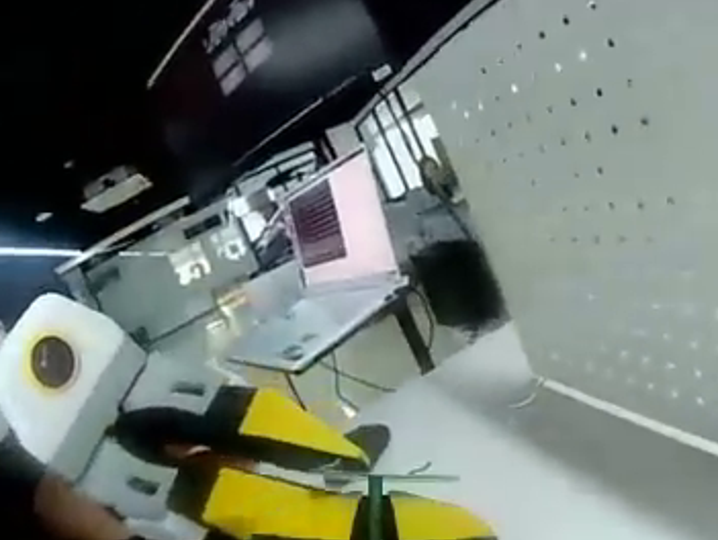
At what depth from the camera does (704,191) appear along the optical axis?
0.186 meters

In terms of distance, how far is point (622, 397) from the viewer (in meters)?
0.326

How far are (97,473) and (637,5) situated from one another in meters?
0.358

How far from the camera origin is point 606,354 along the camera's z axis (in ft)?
1.084

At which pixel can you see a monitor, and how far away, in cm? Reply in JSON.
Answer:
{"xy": [346, 226], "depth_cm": 81.0}

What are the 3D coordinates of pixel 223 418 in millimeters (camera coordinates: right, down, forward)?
(-52, 56, 152)

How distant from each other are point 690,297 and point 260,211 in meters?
5.811

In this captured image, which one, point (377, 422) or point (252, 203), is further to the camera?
point (252, 203)

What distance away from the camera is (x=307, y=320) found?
2.589ft

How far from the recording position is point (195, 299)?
5.091 meters

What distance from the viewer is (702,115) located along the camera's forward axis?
0.547ft

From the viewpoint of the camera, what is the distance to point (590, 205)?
28.4 cm

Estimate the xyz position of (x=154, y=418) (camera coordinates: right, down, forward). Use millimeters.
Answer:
(-92, 65, 170)

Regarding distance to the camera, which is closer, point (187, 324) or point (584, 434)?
point (584, 434)

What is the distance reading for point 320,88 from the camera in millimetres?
627

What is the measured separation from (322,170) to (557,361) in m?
0.590

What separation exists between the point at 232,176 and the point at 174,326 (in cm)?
464.8

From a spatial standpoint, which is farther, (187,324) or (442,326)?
(187,324)
